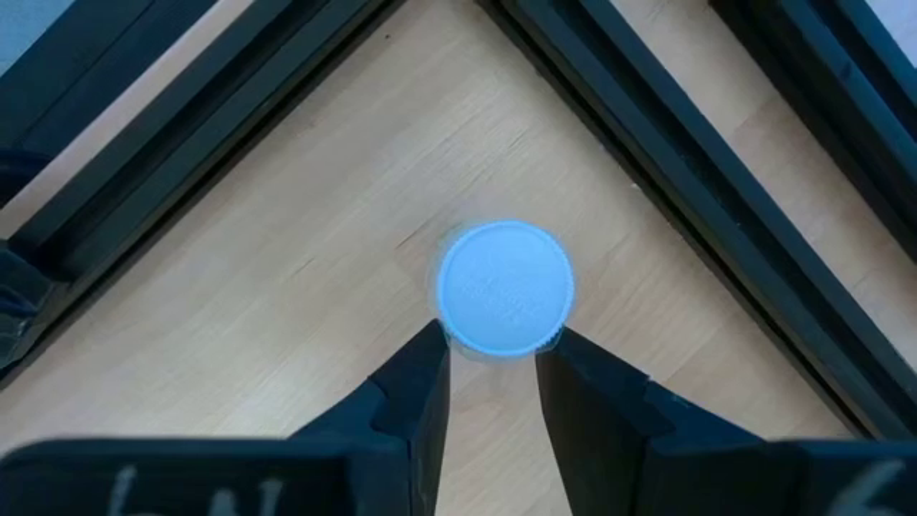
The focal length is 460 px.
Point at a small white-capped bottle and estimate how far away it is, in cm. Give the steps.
Location: (502, 288)
Edge pixels: (436, 288), (575, 288)
Span in pixels = 575 - 436 = 139 px
True span ≈ 2.5 cm
Distance from the camera = focal length · true span / span in pixels = 460 · 2.5 / 139 = 8.3 cm
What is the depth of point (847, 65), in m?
0.129
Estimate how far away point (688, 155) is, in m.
0.130
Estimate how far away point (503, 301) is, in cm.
8.4
